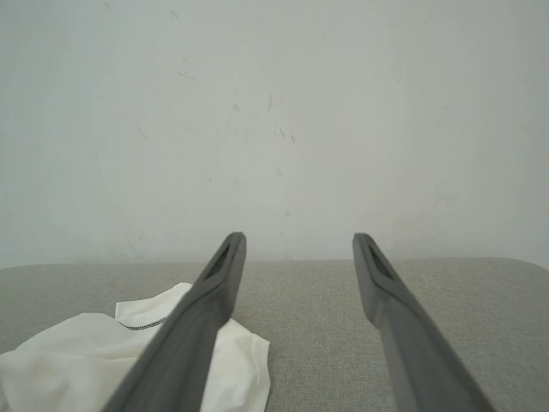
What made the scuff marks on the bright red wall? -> The wall is whitish, not red.
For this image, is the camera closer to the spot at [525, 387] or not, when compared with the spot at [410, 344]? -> No.
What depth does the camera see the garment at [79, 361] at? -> 23.6 centimeters.
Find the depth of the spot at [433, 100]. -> 45.7 centimeters.
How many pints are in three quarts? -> There are six pints in three quarts.
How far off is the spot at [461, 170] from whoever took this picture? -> 49.5 centimeters.
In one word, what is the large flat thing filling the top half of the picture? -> Wall
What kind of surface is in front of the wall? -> It is a flat surface that looks covered in grey fabric.
